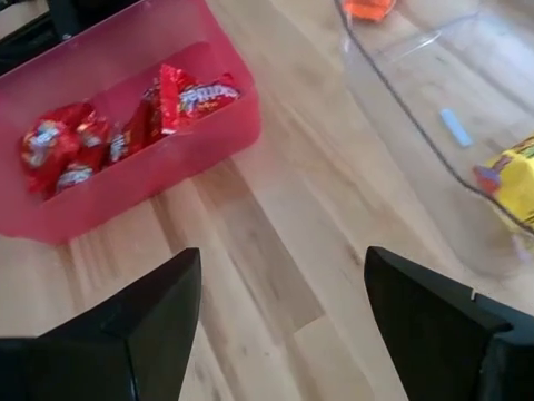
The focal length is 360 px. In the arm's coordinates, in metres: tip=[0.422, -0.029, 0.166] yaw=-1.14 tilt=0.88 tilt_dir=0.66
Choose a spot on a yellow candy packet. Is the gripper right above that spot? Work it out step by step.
Yellow candy packet: at (526, 178)
Where the gripper would land: (335, 336)
Offset right in the image ≈ 0.138 m
Offset up in the image ≈ 0.090 m
Image right, in the arm's axes = (cos(yaw), sin(yaw)) = (cos(-1.14), sin(-1.14)) = (0.418, -0.909)
Image up, in the arm's axes = (-sin(yaw), cos(yaw)) = (0.909, 0.418)
Move = offset right * image right + offset up * image up = 0.138 * (0.418, -0.909) + 0.090 * (0.909, 0.418) = (0.139, -0.088) m
New position = tip + move = (0.422, -0.029) + (0.139, -0.088) = (0.561, -0.117) m
Distance to move = sqrt(0.139^2 + (-0.088)^2) = 0.165 m
Lined up (within 0.02 m)? 0.165 >= 0.02, so no
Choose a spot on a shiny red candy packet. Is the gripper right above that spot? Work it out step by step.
Shiny red candy packet: at (193, 99)
Where the gripper would land: (335, 336)
Offset right in the image ≈ -0.109 m
Offset up in the image ≈ 0.213 m
Image right, in the arm's axes = (cos(yaw), sin(yaw)) = (cos(-1.14), sin(-1.14)) = (0.418, -0.909)
Image up, in the arm's axes = (-sin(yaw), cos(yaw)) = (0.909, 0.418)
Move = offset right * image right + offset up * image up = -0.109 * (0.418, -0.909) + 0.213 * (0.909, 0.418) = (0.148, 0.188) m
New position = tip + move = (0.422, -0.029) + (0.148, 0.188) = (0.570, 0.159) m
Distance to move = sqrt(0.148^2 + 0.188^2) = 0.239 m
Lined up (within 0.02 m)? 0.239 >= 0.02, so no
